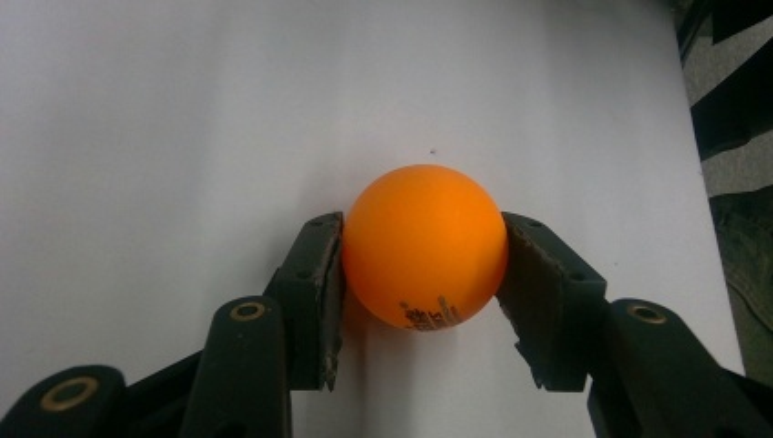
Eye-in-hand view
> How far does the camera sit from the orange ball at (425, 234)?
7.1 centimeters from the camera.
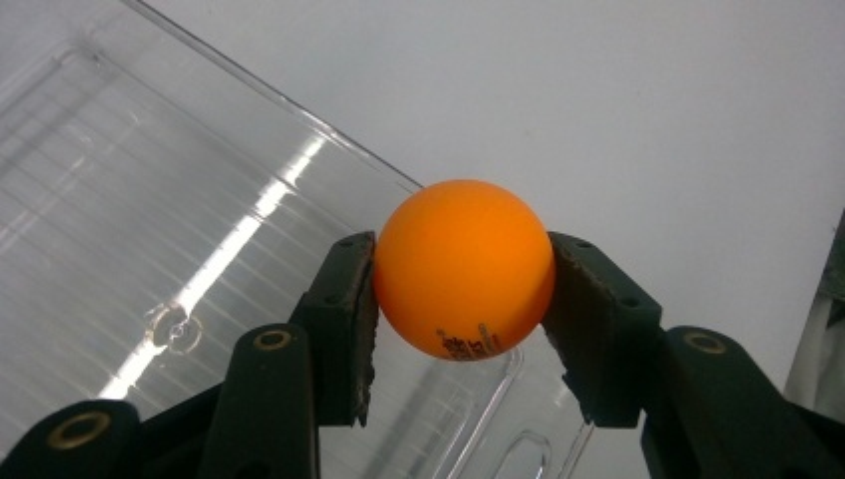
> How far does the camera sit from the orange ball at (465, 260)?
7.1 centimeters from the camera.
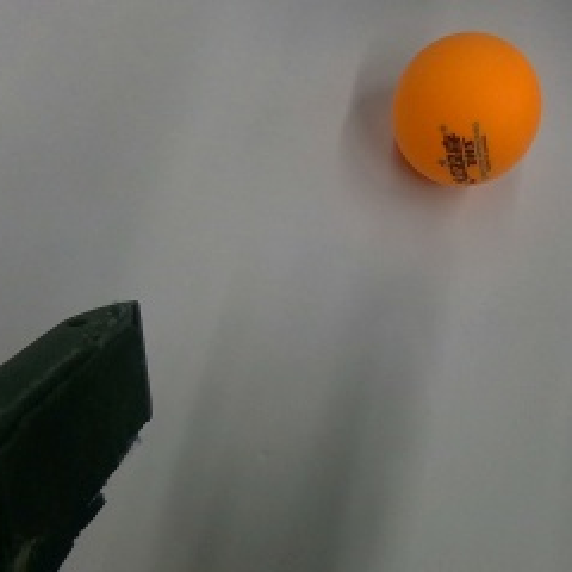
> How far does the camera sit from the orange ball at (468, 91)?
12.4 centimeters from the camera.
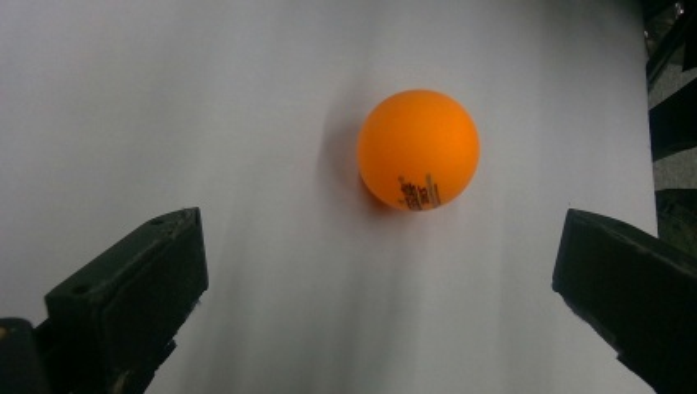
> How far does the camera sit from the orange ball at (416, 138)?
10.2 centimeters from the camera.
